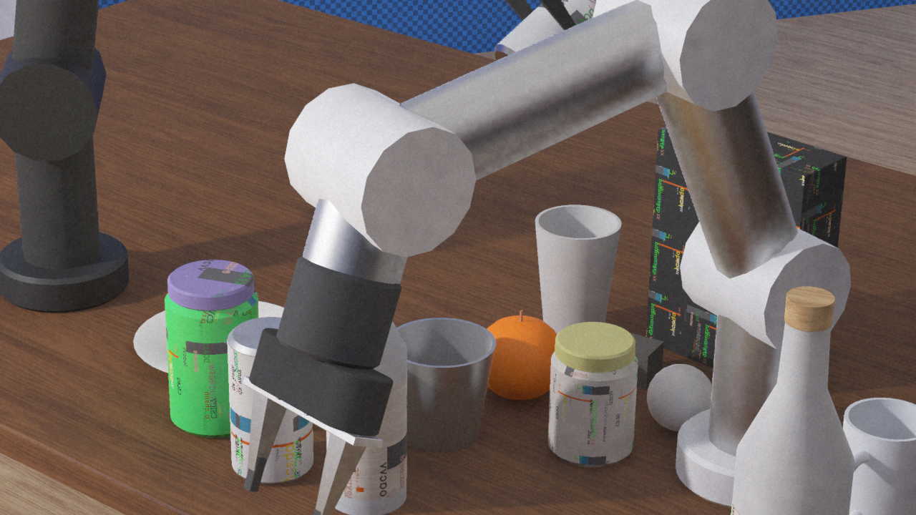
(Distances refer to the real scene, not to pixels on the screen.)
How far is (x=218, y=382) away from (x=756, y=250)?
45.8cm

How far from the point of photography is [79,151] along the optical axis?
186.2 centimetres

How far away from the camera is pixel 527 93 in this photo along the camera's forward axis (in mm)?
1374

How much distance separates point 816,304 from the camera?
1272 mm

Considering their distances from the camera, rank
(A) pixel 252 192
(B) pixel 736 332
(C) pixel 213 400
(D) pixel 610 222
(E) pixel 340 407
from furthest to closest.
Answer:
(A) pixel 252 192
(D) pixel 610 222
(C) pixel 213 400
(B) pixel 736 332
(E) pixel 340 407

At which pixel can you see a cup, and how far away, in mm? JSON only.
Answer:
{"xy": [576, 262], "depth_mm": 1831}

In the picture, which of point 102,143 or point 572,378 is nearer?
point 572,378

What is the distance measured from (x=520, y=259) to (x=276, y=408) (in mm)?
661

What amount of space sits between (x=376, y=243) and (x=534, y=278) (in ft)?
2.249

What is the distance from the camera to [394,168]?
51.86 inches

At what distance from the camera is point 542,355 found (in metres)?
1.743

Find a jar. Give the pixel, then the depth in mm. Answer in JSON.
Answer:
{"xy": [203, 340], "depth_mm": 1668}

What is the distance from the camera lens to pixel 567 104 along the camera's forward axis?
138.5 centimetres

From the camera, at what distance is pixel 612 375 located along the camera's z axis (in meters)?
1.640

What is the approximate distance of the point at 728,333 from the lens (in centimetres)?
159.3

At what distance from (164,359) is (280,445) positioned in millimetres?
231

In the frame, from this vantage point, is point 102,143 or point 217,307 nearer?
point 217,307

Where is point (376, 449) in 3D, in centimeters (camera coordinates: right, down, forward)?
(-6.3, 14.8, 158.0)

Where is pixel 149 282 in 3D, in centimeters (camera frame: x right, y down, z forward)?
(-29.9, 2.4, 198.4)
